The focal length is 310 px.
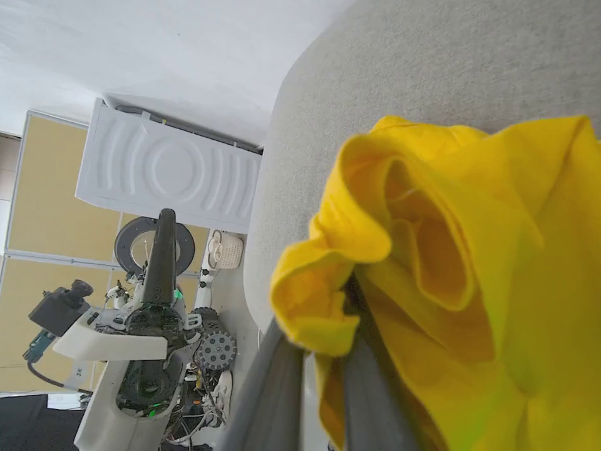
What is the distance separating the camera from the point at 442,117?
177 mm

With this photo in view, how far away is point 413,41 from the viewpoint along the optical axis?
0.737ft

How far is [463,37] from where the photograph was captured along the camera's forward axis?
0.176 meters

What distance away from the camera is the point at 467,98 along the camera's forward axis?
0.163 metres

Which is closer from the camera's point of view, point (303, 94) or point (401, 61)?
point (401, 61)

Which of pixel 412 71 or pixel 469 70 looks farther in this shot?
pixel 412 71

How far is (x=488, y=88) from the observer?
0.495 ft

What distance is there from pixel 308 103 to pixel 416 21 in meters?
0.234

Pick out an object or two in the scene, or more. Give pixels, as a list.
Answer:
- garment (489, 269)
- white appliance (169, 168)

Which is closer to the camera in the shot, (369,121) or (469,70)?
(469,70)

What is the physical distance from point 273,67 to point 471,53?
0.667 metres

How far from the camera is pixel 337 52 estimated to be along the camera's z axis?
0.384 meters

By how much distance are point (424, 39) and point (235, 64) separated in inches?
25.55

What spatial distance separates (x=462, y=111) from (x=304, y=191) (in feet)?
0.739

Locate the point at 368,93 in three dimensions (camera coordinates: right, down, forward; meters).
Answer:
(0.059, -0.114, 0.271)

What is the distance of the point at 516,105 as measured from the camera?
13.5 cm

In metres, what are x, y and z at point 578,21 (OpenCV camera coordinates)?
(0.112, -0.083, 0.116)

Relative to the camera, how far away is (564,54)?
0.119 meters
